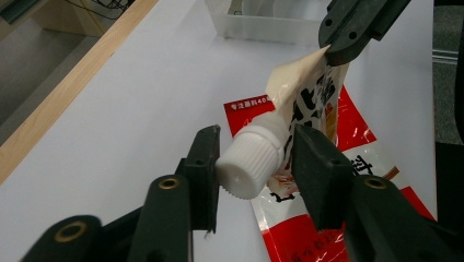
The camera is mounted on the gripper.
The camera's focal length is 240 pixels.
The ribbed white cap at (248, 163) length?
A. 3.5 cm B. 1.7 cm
A
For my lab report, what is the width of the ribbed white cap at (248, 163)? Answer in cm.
1.9 cm
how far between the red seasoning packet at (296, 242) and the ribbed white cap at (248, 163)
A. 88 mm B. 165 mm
B
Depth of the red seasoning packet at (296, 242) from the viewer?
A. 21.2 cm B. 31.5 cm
A
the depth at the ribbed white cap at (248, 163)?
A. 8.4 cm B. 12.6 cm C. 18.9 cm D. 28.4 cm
A
